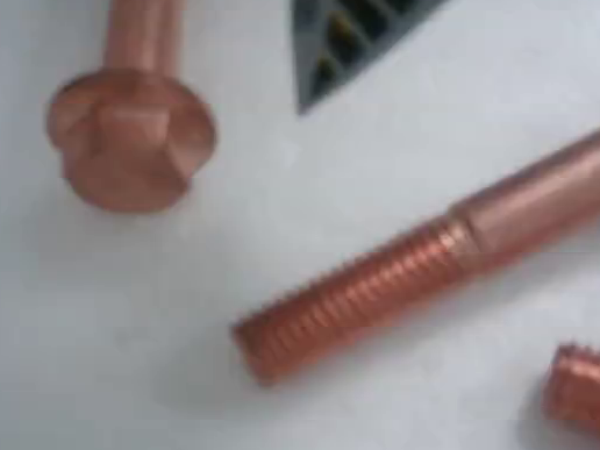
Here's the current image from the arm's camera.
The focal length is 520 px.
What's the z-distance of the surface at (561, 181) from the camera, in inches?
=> 6.1 in.
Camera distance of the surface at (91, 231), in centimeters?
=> 16.9 cm.
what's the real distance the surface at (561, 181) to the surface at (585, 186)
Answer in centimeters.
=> 0.7 cm.
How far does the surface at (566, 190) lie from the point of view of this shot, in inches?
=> 6.0 in.
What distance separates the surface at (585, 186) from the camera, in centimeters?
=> 15.3 cm.
